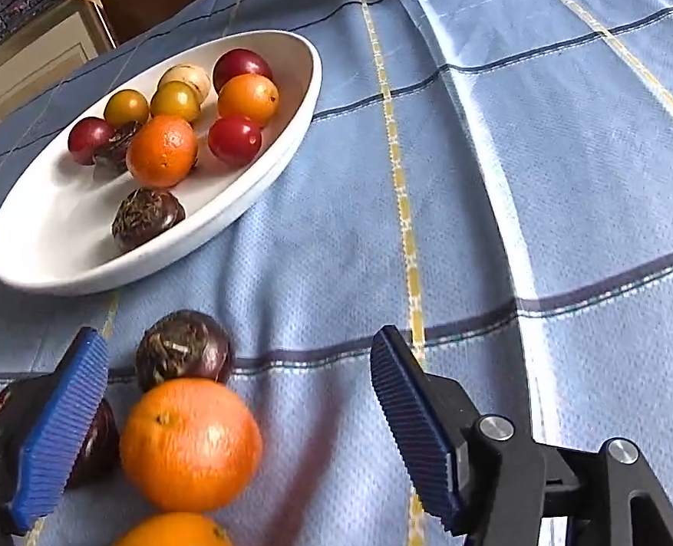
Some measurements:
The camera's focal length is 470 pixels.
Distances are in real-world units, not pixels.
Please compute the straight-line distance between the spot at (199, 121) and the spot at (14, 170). 29.2 cm
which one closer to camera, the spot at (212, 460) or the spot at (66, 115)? the spot at (212, 460)
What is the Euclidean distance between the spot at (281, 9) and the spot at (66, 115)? 29.4 cm
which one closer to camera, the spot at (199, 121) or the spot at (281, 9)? the spot at (199, 121)
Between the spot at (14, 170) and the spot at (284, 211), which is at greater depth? the spot at (14, 170)
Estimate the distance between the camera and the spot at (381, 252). 20.1 cm
